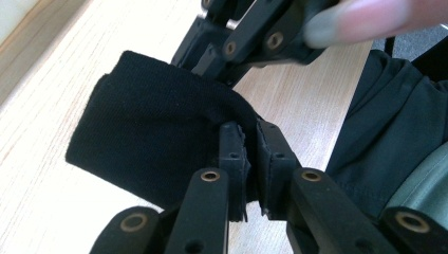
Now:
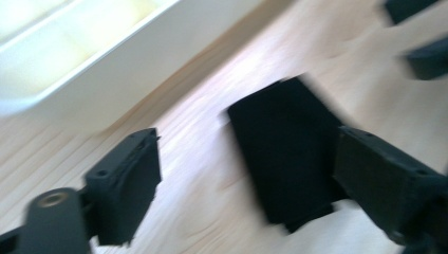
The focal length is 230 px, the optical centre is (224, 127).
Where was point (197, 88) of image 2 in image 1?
[46, 56]
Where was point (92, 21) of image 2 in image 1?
out of view
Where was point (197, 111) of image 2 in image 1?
[53, 86]
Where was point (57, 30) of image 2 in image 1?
out of view
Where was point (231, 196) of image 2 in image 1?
hidden
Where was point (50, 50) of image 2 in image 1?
out of view
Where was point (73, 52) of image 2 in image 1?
out of view
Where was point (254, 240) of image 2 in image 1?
hidden
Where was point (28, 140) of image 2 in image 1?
out of view
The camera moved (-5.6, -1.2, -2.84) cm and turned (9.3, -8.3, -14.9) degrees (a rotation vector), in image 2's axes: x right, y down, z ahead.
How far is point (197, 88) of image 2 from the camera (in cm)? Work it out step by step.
In image 1: (46, 56)
Lens distortion: small
Corrected for the turn = (46, 56) rotated by (-9.3, 8.3, 14.9) degrees = (116, 66)
Parallax in x = 116 - 197 = -81 px
Pixels from centre = 116 - 224 = -108 px
Depth = (focal length × move right - pixels from centre × move ahead) / parallax = (230 × (-5.6) - (-108) × (-2.84)) / (-81) = (-1288 - 306.72) / (-81) = -1594.72 / (-81) = 19.7 cm
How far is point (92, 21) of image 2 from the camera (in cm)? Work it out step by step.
In image 1: out of view, so can't triangulate
Depth ≈ 20.5 cm
